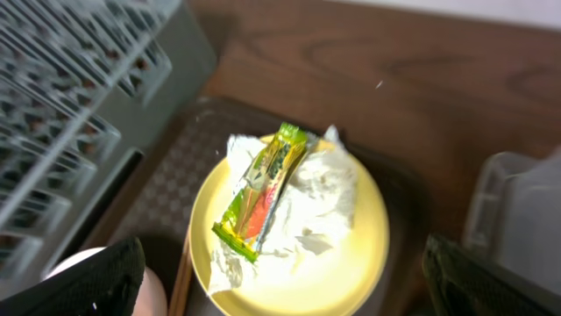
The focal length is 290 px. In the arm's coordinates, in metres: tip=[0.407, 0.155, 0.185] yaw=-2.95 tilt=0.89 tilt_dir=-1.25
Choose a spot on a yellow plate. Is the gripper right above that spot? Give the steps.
Yellow plate: at (328, 289)
Going straight down, the gripper lands at: (309, 283)
Offset right in the image: about 0.016 m
Offset up in the image: about -0.004 m
Image right, in the arm's axes = (cos(yaw), sin(yaw)) = (cos(-2.95), sin(-2.95)) = (-0.982, -0.190)
Image up, in the arm's axes = (-sin(yaw), cos(yaw)) = (0.190, -0.982)
Move = offset right * image right + offset up * image up = 0.016 * (-0.982, -0.190) + (-0.004) * (0.190, -0.982) = (-0.016, 0.001) m
Target = tip + move = (0.407, 0.155) + (-0.016, 0.001) = (0.391, 0.156) m
Length of the move = sqrt((-0.016)^2 + 0.001^2) = 0.016 m
Lined up (within 0.02 m)? 0.016 < 0.02, so yes
